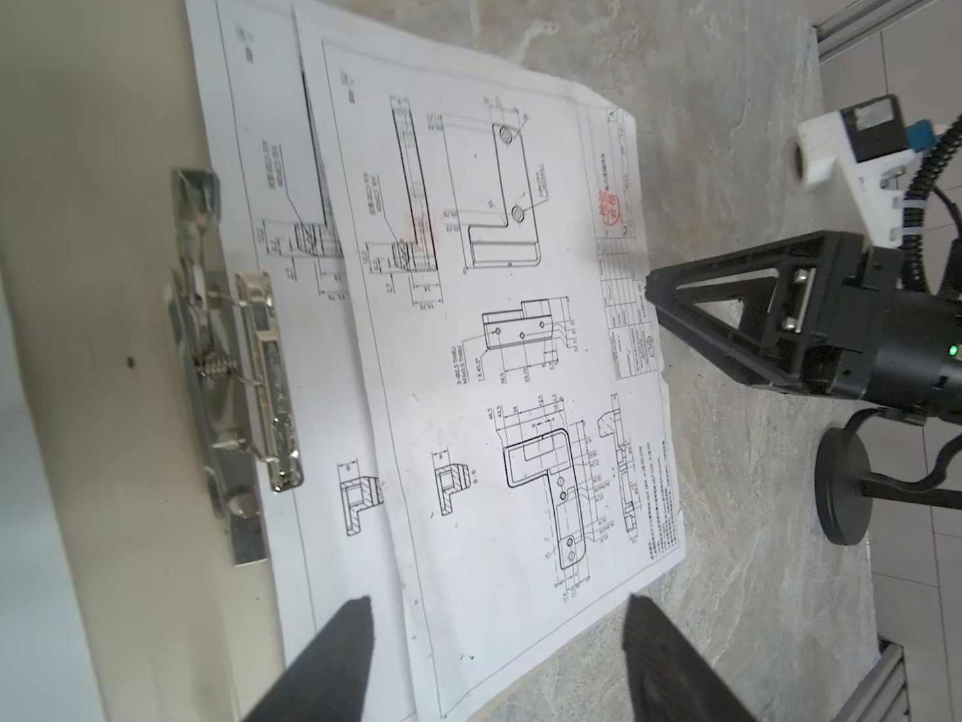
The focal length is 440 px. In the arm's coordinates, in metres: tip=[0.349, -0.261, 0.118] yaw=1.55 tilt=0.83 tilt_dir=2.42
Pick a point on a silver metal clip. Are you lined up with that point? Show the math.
Silver metal clip: pixel (207, 384)
Going straight down, the gripper lands at: (346, 530)
Offset right in the picture ≈ -0.050 m
Offset up in the picture ≈ 0.053 m
Picture right, in the arm's axes = (cos(yaw), sin(yaw)) = (cos(1.55), sin(1.55)) = (0.021, 1.000)
Picture up, in the arm's axes = (-sin(yaw), cos(yaw)) = (-1.000, 0.021)
Move = offset right × picture right + offset up × picture up = -0.050 × (0.021, 1.000) + 0.053 × (-1.000, 0.021) = (-0.054, -0.049) m
Target = tip + move = (0.349, -0.261) + (-0.054, -0.049) = (0.295, -0.310) m
Length of the move = √((-0.054)² + (-0.049)²) = 0.073 m
Lined up (within 0.02 m)? 0.073 ≥ 0.02, so no
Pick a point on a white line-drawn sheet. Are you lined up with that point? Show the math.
White line-drawn sheet: pixel (479, 178)
Going straight down, the gripper lands at: (346, 530)
Offset right in the picture ≈ 0.059 m
Offset up in the picture ≈ 0.157 m
Picture right, in the arm's axes = (cos(yaw), sin(yaw)) = (cos(1.55), sin(1.55)) = (0.021, 1.000)
Picture up, in the arm's axes = (-sin(yaw), cos(yaw)) = (-1.000, 0.021)
Move = offset right × picture right + offset up × picture up = 0.059 × (0.021, 1.000) + 0.157 × (-1.000, 0.021) = (-0.156, 0.062) m
Target = tip + move = (0.349, -0.261) + (-0.156, 0.062) = (0.193, -0.199) m
Length of the move = √((-0.156)² + 0.062²) = 0.168 m
Lined up (within 0.02 m)? 0.168 ≥ 0.02, so no
